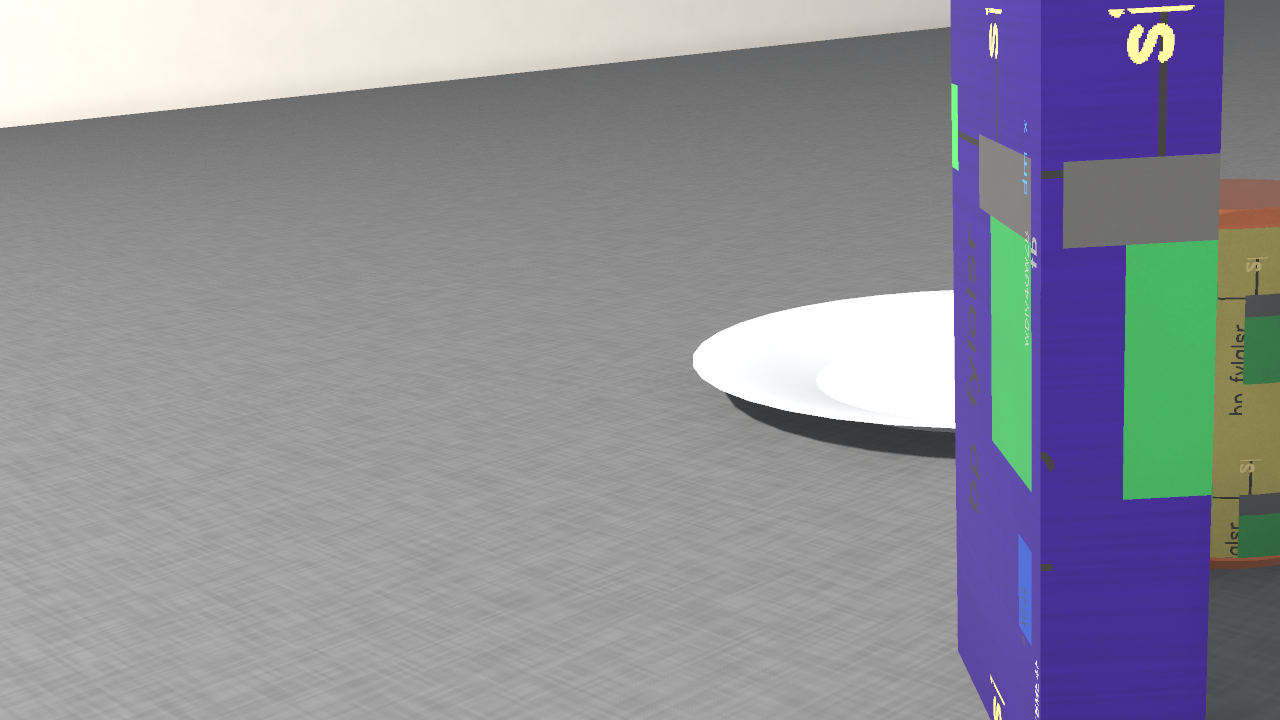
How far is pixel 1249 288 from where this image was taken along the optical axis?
0.470 m

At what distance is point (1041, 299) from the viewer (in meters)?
0.328

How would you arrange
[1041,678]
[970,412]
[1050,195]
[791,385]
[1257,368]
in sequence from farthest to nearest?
[791,385] > [1257,368] > [970,412] > [1041,678] > [1050,195]

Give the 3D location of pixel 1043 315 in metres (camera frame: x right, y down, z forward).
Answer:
(0.081, -0.009, 0.329)

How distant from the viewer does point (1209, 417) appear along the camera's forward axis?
0.334m

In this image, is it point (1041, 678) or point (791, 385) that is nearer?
point (1041, 678)

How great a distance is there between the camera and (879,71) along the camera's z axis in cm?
274.0

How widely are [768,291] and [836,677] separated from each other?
0.534 meters

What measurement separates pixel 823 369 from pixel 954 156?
0.341 meters

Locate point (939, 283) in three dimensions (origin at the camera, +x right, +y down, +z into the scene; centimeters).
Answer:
(17.4, -4.5, 94.9)

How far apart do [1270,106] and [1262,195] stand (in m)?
1.446

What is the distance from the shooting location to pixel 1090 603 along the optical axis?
1.126ft

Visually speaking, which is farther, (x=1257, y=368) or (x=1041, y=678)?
(x=1257, y=368)

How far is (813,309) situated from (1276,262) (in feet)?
1.195

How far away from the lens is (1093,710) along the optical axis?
1.144 feet

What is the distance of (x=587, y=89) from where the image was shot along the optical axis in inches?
106.79

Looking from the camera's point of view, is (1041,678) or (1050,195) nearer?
(1050,195)

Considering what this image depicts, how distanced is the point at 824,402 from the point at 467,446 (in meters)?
0.148

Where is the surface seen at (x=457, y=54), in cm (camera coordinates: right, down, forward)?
(-35.8, -59.9, 319.4)

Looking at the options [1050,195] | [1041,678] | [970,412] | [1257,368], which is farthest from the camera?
[1257,368]

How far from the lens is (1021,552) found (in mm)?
359

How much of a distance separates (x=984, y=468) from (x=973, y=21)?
0.349 ft

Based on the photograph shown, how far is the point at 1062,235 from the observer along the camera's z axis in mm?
325
